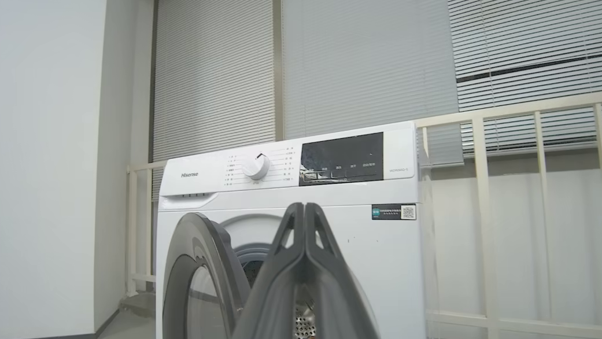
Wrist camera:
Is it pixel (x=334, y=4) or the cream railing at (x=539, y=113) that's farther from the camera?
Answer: pixel (x=334, y=4)
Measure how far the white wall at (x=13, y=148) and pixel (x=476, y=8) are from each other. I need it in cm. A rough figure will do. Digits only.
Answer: 223
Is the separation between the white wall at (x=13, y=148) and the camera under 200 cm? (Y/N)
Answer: Y.
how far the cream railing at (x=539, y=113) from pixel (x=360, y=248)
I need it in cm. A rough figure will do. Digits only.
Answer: 90
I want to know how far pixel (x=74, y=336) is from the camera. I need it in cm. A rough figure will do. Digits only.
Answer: 137
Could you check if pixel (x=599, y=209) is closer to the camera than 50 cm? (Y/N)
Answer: N.
